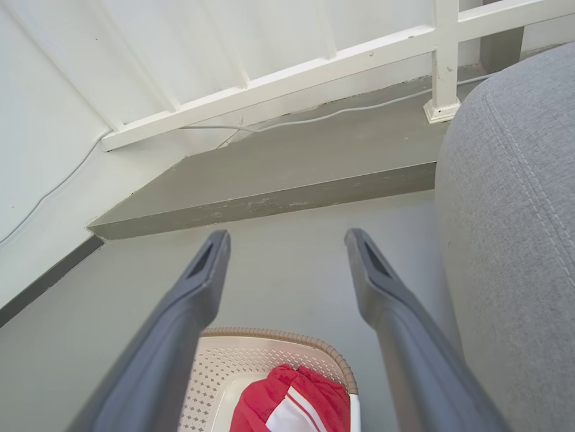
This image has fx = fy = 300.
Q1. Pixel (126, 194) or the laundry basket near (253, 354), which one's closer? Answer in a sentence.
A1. Of the two, the laundry basket near (253, 354) and pixel (126, 194), the one nearest the camera is the laundry basket near (253, 354).

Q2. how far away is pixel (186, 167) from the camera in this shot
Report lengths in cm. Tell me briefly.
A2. Along the camera's viewing axis, pixel (186, 167) is 89.8 cm out.

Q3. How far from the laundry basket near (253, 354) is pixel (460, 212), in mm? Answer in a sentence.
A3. Taking depth into account, pixel (460, 212) and the laundry basket near (253, 354) are 329 mm apart.

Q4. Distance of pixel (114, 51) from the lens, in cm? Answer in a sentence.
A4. The estimated depth of pixel (114, 51) from the camera is 71.2 cm.

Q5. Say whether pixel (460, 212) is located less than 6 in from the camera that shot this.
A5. Nope

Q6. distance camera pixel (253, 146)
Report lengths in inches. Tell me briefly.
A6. Pixel (253, 146) lies at roughly 32.7 in from the camera.

